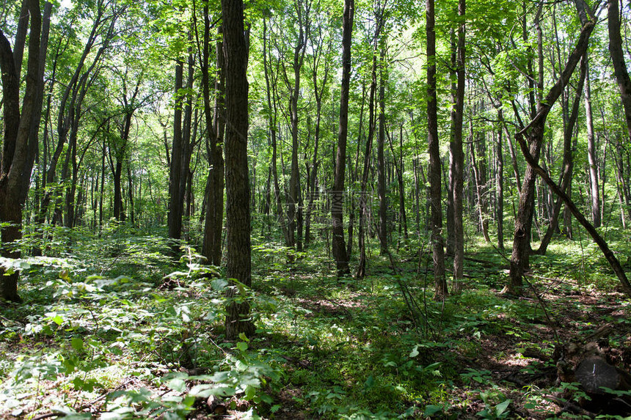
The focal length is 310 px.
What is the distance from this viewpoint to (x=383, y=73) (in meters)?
9.92

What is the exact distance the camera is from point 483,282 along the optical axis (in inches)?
338

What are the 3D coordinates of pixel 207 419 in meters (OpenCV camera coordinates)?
(-0.91, 1.77, 2.64)

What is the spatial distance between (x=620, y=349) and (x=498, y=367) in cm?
124

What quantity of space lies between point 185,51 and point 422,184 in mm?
22365

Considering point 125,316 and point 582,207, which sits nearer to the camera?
point 125,316

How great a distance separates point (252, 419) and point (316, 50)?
1565cm

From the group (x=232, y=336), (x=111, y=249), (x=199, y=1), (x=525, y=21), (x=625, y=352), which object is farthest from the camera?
(x=525, y=21)

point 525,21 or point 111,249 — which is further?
point 525,21

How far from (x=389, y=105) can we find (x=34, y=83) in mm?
13908

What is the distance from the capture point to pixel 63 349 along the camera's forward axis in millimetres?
2998

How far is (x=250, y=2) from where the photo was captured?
725 cm

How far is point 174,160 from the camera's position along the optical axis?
1169 centimetres

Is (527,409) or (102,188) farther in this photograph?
(102,188)

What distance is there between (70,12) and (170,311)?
16.5 metres

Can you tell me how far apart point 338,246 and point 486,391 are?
6.15 metres

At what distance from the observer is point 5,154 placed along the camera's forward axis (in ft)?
19.1

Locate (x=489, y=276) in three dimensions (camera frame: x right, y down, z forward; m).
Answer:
(5.12, 1.97, 9.24)

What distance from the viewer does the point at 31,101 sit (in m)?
5.93

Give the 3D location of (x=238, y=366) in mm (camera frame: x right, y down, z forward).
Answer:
(-506, 1036, 2066)

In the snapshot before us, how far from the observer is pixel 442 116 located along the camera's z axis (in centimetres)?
994

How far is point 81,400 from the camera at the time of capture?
269cm

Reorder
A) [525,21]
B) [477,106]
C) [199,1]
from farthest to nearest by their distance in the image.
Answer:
[477,106], [525,21], [199,1]
